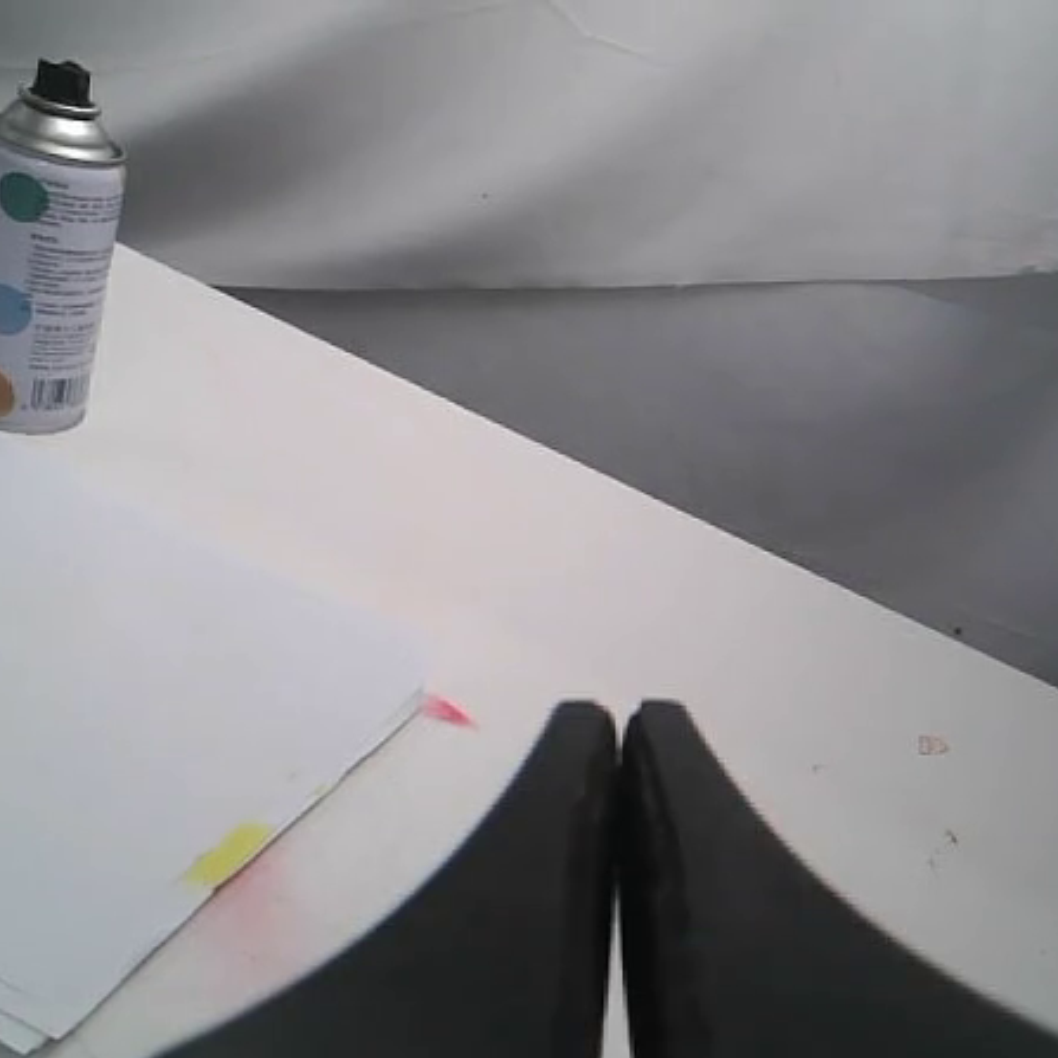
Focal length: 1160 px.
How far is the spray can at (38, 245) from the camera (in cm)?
50.4
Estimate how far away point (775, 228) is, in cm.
91.5
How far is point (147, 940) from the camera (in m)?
0.329
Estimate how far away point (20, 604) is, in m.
0.433
